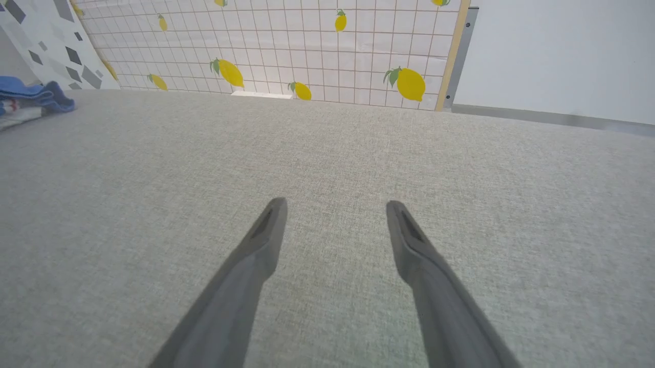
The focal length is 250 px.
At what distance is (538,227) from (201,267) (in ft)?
0.615

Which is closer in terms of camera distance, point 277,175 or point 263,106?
point 277,175

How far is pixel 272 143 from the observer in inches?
8.56

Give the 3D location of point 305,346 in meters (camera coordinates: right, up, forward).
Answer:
(-0.010, -0.067, 0.101)

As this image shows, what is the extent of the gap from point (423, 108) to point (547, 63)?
399 mm

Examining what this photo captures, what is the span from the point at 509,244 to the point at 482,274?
2.8 centimetres

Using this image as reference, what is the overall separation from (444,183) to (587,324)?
99 mm

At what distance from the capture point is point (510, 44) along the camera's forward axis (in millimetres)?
728

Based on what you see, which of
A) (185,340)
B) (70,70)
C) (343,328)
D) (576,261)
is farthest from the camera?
(70,70)

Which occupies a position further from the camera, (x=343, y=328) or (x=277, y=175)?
(x=277, y=175)

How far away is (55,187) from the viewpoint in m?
0.182

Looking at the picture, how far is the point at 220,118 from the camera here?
0.260 meters

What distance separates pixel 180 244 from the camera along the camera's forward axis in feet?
0.459

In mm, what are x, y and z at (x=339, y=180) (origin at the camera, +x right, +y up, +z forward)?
(8, 1, 176)

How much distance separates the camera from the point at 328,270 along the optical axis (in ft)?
0.411

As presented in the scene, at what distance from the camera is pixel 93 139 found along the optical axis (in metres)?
0.236

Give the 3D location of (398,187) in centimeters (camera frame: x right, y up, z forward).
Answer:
(4.7, -0.4, 16.9)

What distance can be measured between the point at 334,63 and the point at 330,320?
0.745 meters

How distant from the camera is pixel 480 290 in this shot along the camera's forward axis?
11.7cm

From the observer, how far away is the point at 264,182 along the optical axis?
0.176 metres

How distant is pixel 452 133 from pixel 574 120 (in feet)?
2.995

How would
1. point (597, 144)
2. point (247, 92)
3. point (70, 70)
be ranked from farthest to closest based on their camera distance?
1. point (70, 70)
2. point (247, 92)
3. point (597, 144)
